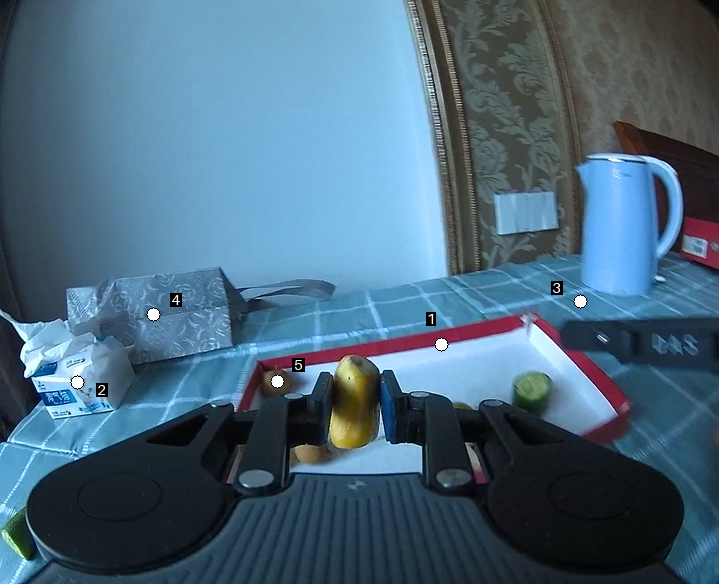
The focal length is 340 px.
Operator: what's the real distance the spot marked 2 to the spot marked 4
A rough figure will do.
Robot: 16 cm
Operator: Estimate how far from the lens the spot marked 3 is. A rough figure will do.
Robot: 44 cm
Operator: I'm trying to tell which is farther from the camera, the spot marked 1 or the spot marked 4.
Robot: the spot marked 4
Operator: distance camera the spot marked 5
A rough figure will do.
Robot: 33 cm
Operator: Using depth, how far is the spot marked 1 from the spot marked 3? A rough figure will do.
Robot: 27 cm
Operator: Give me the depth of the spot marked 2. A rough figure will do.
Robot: 30 cm
